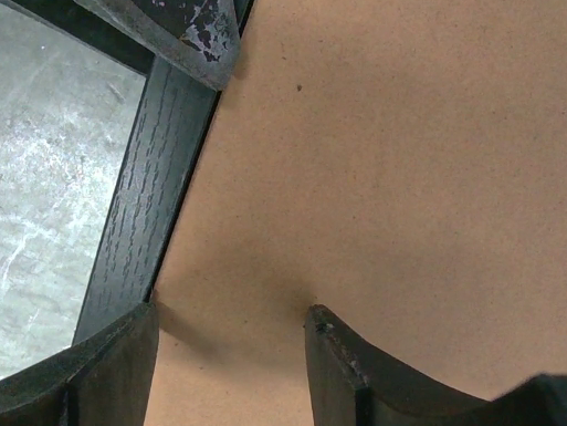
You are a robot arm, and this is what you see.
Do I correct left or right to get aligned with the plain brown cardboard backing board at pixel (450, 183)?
Right
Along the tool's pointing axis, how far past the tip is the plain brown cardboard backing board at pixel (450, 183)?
About 0.9 inches
